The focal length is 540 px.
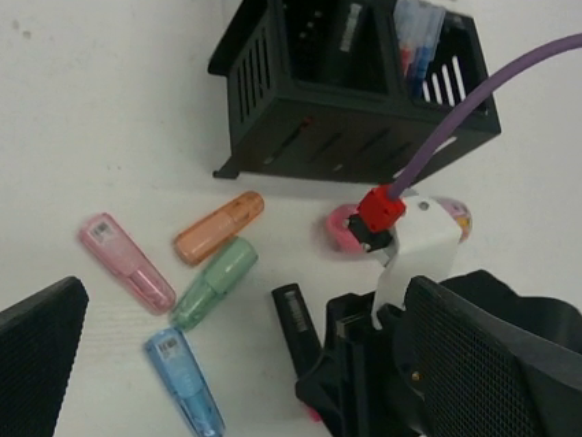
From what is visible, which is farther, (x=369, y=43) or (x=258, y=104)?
(x=369, y=43)

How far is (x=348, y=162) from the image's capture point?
1.420ft

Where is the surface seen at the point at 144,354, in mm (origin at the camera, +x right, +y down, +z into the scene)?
(-103, 96, 370)

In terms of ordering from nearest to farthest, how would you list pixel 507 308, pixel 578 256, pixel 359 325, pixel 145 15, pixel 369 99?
pixel 507 308, pixel 359 325, pixel 369 99, pixel 145 15, pixel 578 256

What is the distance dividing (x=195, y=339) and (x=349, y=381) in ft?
0.420

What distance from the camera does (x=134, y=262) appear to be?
0.376 m

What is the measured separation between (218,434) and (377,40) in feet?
0.984

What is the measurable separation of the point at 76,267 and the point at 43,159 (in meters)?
0.085

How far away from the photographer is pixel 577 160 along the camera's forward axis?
0.659 m

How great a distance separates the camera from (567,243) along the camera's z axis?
0.603 m

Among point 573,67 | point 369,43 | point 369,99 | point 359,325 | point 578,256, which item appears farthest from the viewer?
point 573,67

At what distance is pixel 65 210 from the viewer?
378 millimetres

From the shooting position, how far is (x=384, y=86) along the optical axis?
37.5 cm

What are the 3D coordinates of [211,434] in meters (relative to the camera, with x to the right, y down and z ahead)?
(-0.055, 0.149, 0.363)

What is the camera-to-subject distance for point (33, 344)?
4.49 inches

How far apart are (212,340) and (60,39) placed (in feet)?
0.877

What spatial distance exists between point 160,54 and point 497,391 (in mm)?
425

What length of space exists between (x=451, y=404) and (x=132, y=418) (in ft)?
0.959

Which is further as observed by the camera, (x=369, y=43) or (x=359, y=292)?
(x=359, y=292)

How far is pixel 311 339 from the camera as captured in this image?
0.410 metres

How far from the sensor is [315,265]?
0.454m

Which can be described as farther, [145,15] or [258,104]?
[145,15]

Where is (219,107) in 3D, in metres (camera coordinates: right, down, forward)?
(-0.062, -0.096, 0.463)
